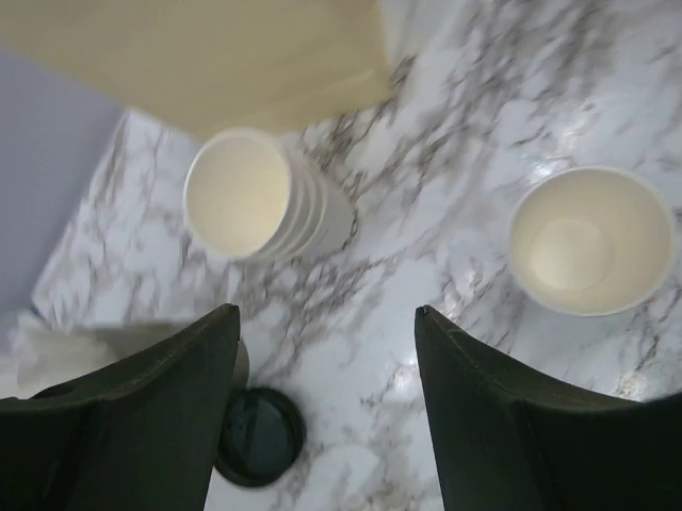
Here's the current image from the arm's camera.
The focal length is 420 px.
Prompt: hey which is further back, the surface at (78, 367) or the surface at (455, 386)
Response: surface at (78, 367)

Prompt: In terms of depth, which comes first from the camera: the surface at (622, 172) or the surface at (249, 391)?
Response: surface at (622, 172)

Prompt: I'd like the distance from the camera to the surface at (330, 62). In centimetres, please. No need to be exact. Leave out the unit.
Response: 34

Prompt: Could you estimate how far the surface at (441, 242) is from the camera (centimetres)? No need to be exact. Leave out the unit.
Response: 38

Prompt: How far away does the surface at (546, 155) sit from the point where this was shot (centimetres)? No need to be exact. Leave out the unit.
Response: 35

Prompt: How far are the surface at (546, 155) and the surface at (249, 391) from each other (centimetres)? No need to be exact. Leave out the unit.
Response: 36

